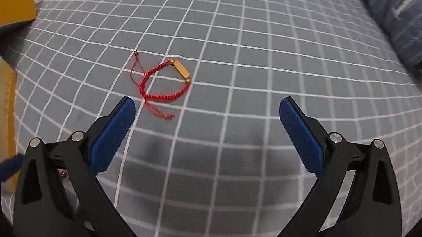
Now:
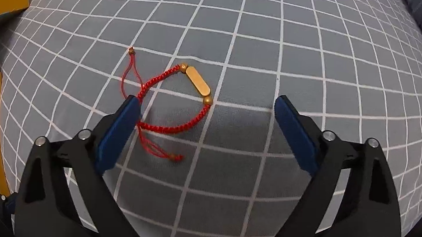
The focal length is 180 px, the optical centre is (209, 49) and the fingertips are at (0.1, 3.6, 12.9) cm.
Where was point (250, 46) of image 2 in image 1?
[218, 48]
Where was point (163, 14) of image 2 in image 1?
[156, 28]
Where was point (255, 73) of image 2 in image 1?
[220, 65]
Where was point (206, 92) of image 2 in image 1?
[187, 75]
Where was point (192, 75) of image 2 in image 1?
[178, 66]
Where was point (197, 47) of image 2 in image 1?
[181, 50]
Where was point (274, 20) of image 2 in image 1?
[235, 31]
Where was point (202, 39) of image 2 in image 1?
[184, 45]
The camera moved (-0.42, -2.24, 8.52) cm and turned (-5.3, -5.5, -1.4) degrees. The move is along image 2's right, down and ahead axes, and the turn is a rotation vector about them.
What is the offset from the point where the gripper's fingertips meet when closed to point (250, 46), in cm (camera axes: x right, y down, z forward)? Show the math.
Same point in image 1: (218, 48)
Lens distortion: too large to triangulate
Estimated depth ≈ 17.4 cm
Right of the camera ≈ 4.1 cm
Down from the camera ≈ -0.4 cm
Offset = (right, down, depth) - fingertips = (4.1, -0.4, 17.4) - (0.1, 3.6, 12.9) = (4.0, -4.0, 4.5) cm
Would closing now pinch that exact spot? no
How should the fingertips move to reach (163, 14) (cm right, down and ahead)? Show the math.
Same point in image 1: (156, 28)
Lens distortion: small
Corrected for the turn = (156, 28) rotated by (5.3, 5.5, 1.4) degrees = (174, 10)
Shift in x = 174 - 163 = 11 px
Pixels from centre = 174 - 209 = -35 px
Depth = (focal length * move right - pixels from centre * move ahead) / shift = (180 * (-0.42) - (-35) * 8.52) / 11 = (-75.6 - (-298.2)) / 11 = 222.6 / 11 = 20.2 cm
Right of the camera ≈ -5.4 cm
Down from the camera ≈ -4.2 cm
Offset = (right, down, depth) - fingertips = (-5.4, -4.2, 20.2) - (0.1, 3.6, 12.9) = (-5.5, -7.8, 7.3) cm
Would closing now pinch that exact spot? no
